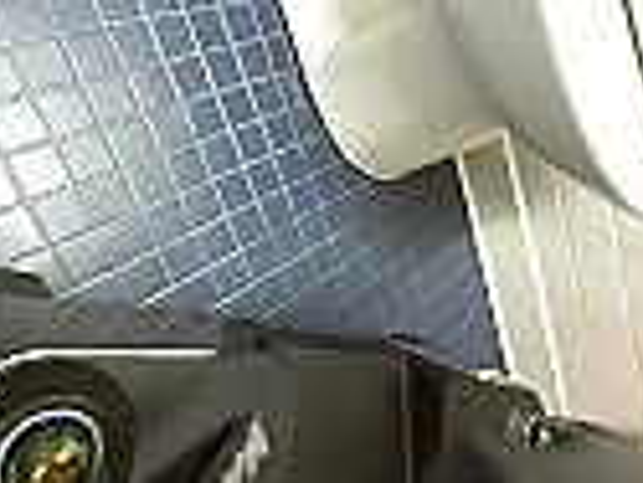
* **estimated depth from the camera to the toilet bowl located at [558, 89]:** 40.5 centimeters.
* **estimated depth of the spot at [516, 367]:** 104.3 centimeters.
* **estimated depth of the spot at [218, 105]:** 61.4 centimeters.
